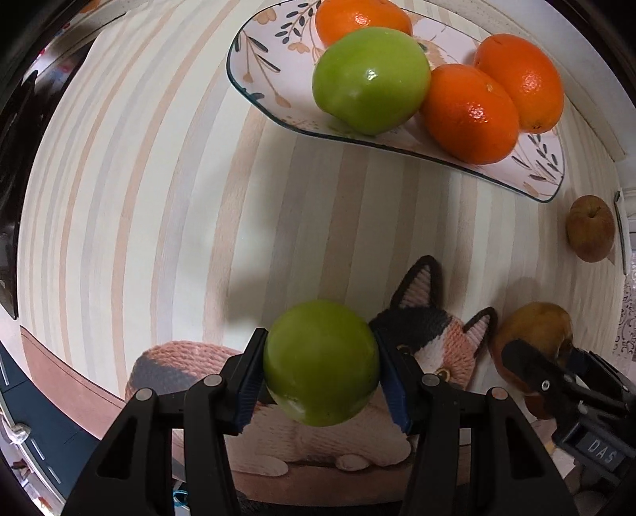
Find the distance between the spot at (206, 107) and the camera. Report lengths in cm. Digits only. 12.3
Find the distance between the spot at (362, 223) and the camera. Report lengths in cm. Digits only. 13.2
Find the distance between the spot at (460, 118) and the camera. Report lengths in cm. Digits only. 8.6
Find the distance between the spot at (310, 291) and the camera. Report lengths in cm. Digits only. 13.1
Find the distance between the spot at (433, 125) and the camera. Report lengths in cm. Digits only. 9.7
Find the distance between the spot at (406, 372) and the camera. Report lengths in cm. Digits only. 7.7
